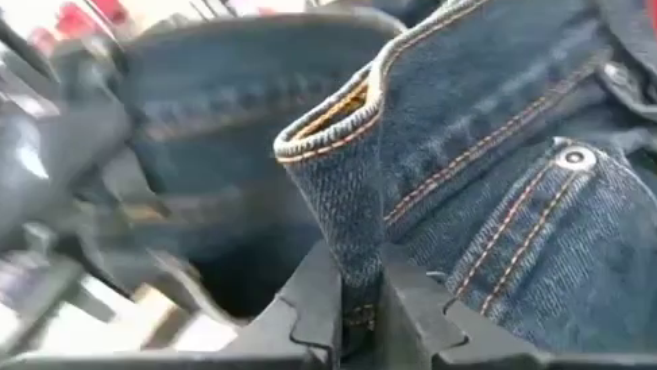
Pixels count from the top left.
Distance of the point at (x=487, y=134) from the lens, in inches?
5.5
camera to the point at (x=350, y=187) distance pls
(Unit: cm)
8.5
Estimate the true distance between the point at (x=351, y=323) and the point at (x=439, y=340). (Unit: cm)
3.1
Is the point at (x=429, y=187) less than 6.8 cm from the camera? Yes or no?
no
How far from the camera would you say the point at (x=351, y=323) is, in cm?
9.1
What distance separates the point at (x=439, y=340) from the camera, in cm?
6.3
